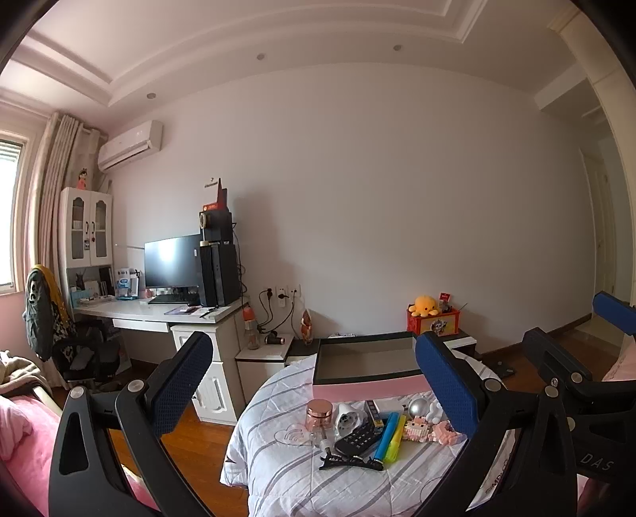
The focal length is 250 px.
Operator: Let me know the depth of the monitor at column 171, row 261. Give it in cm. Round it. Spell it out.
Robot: One hundred fifty-five centimetres
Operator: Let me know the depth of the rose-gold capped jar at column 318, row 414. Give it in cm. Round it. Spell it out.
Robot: Thirty-six centimetres
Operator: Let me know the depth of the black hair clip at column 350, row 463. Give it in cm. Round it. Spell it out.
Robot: Twenty-six centimetres
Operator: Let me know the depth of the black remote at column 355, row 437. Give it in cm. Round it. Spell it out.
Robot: Thirty-two centimetres
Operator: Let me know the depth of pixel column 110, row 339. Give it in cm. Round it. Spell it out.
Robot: One hundred fifty-seven centimetres
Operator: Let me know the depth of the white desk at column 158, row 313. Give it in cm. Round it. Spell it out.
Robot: One hundred twenty-two centimetres
